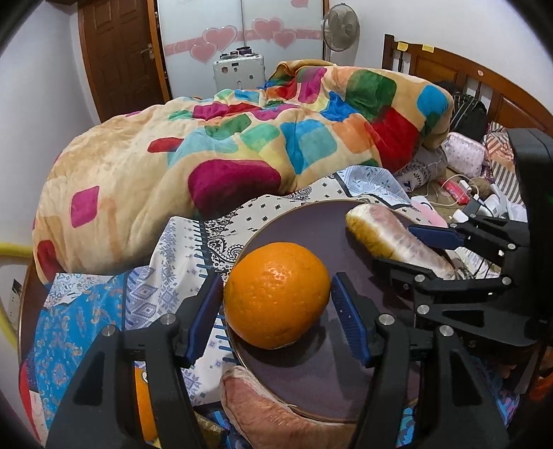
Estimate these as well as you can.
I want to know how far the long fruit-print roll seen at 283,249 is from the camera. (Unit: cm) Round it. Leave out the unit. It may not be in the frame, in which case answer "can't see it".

can't see it

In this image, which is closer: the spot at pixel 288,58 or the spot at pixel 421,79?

spot at pixel 421,79

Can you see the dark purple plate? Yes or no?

Yes

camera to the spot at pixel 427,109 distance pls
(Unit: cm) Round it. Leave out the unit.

37

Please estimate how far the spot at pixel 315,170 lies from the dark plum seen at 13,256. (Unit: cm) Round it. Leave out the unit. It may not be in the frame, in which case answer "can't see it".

can't see it

